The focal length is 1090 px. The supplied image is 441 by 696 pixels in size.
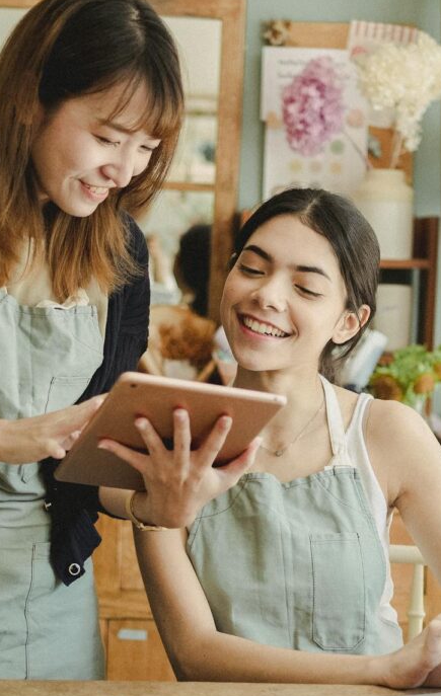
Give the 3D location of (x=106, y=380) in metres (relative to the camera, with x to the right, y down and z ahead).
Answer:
(-0.18, 0.05, 1.72)

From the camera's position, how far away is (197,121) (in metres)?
3.18

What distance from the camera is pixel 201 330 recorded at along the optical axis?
3.11 m

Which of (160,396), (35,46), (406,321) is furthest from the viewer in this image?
(406,321)

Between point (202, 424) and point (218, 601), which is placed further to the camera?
point (218, 601)

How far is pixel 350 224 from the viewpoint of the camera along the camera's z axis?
1.77 meters

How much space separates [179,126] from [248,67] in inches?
67.8

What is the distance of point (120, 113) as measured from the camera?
1462 millimetres

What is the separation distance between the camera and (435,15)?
10.6ft

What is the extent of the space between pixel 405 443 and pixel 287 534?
242 mm

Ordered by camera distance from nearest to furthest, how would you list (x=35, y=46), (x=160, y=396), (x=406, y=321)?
(x=160, y=396), (x=35, y=46), (x=406, y=321)

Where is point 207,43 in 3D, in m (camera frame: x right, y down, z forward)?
(-0.04, -0.89, 3.16)

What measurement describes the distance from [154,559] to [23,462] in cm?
29

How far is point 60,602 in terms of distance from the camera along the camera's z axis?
1638 mm

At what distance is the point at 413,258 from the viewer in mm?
3165

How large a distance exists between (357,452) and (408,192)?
1.51 metres

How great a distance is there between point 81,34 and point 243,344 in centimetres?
53

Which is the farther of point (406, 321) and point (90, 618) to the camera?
point (406, 321)

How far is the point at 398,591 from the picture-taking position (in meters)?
2.77

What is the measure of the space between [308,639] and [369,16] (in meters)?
2.17

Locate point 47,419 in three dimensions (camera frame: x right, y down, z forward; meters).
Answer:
(-0.22, 0.09, 1.35)

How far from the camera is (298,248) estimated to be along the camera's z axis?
5.73 feet
